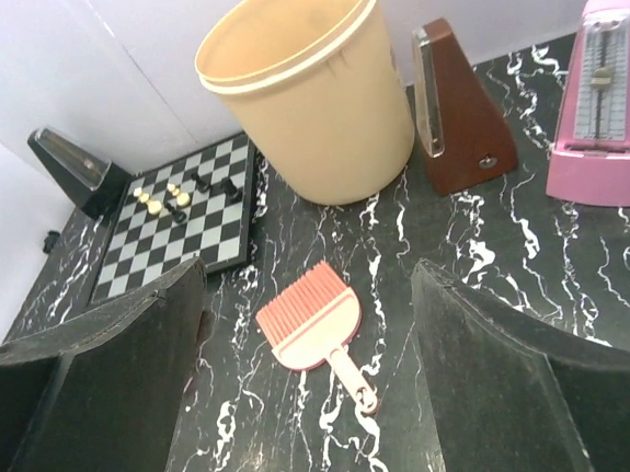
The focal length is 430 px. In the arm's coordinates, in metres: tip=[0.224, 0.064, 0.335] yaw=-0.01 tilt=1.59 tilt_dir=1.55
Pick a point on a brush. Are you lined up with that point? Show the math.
Brush: at (308, 324)
Where the gripper would land if lowered straight down: (470, 463)
Offset right in the picture ≈ -0.152 m
Offset up in the picture ≈ 0.161 m
Picture right, in the arm's axes = (cos(yaw), sin(yaw)) = (cos(-0.01), sin(-0.01)) = (1.000, -0.010)
Picture up, in the arm's axes = (-sin(yaw), cos(yaw)) = (0.010, 1.000)
Move = offset right × picture right + offset up × picture up = -0.152 × (1.000, -0.010) + 0.161 × (0.010, 1.000) = (-0.150, 0.163) m
Target = tip + move = (0.224, 0.064) + (-0.150, 0.163) = (0.074, 0.227) m
Distance to move = √((-0.150)² + 0.163²) = 0.222 m
Lined up (within 0.02 m)? 0.222 ≥ 0.02, so no
